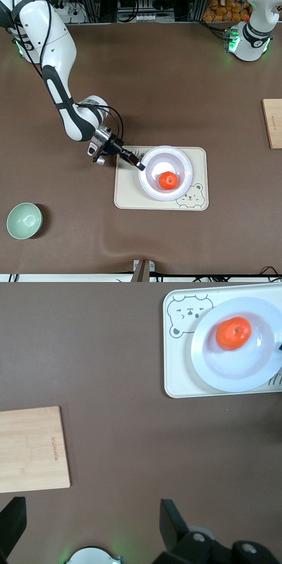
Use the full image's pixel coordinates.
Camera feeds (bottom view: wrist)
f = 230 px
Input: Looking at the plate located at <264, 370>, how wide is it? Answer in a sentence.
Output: The plate located at <264, 370> has a width of 9 in.
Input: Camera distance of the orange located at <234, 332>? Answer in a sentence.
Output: The camera is separated from the orange located at <234, 332> by 21 in.
